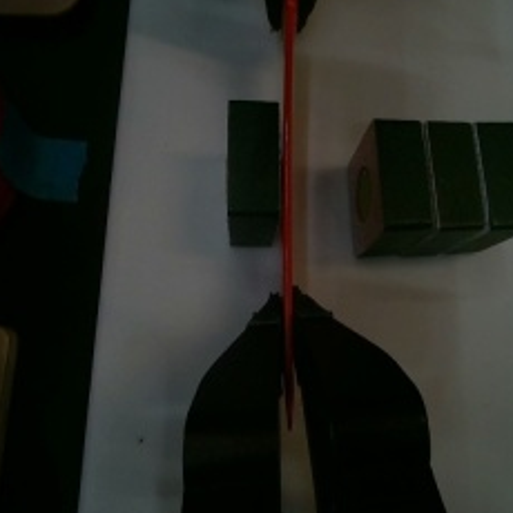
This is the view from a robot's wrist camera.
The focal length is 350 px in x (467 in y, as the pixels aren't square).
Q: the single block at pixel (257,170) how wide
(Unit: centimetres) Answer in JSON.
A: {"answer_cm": 1.9}
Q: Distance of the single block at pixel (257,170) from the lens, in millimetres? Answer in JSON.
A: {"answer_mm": 126}
